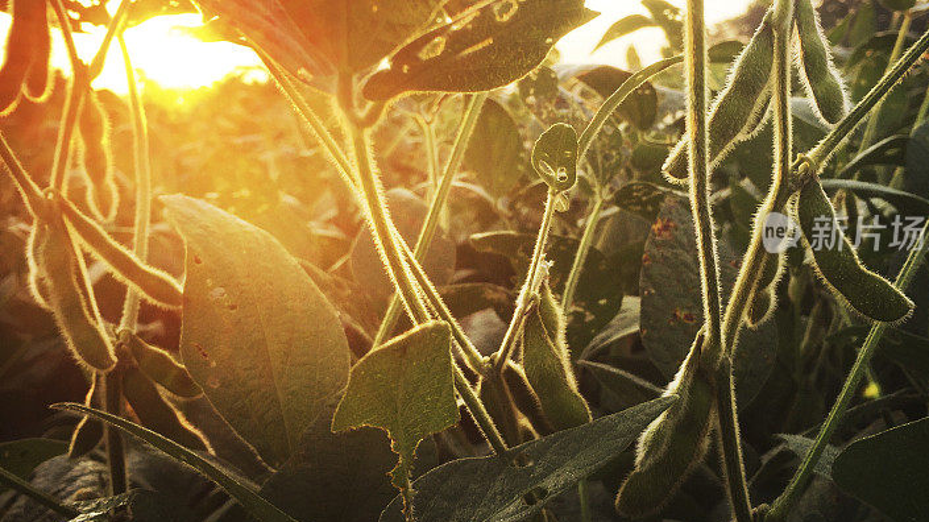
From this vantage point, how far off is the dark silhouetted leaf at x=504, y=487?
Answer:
193 millimetres.
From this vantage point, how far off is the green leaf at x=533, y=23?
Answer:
170 millimetres.
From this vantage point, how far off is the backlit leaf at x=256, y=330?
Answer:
256 millimetres.
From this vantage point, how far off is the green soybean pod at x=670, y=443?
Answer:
220 millimetres.
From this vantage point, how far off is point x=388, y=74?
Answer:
179 millimetres.
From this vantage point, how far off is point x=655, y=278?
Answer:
319 millimetres.
